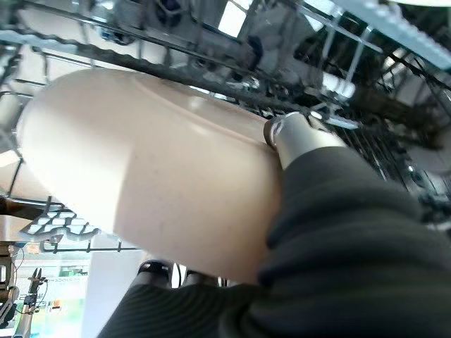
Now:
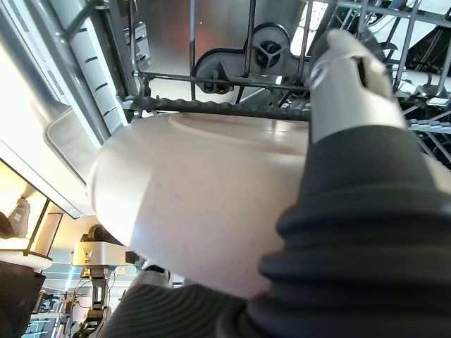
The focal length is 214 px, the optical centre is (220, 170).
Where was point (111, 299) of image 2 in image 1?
[19, 280]
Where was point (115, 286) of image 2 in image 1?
[25, 265]
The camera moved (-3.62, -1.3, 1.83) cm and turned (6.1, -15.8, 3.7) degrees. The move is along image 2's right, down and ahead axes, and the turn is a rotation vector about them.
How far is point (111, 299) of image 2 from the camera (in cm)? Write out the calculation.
Same point in image 1: (19, 280)
Lens distortion: small
Without the rotation = (19, 280) rotated by (-6.1, 15.8, -3.7) degrees = (108, 296)
Parallax in x = 108 - 111 = -3 px, too small to triangulate
Depth ~ 195.8 cm
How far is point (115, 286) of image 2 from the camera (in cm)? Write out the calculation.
Same point in image 1: (25, 265)
Lens distortion: small
Without the rotation = (25, 265) rotated by (-6.1, 15.8, -3.7) degrees = (112, 283)
Parallax in x = 112 - 115 = -3 px, too small to triangulate
Depth ~ 200.9 cm
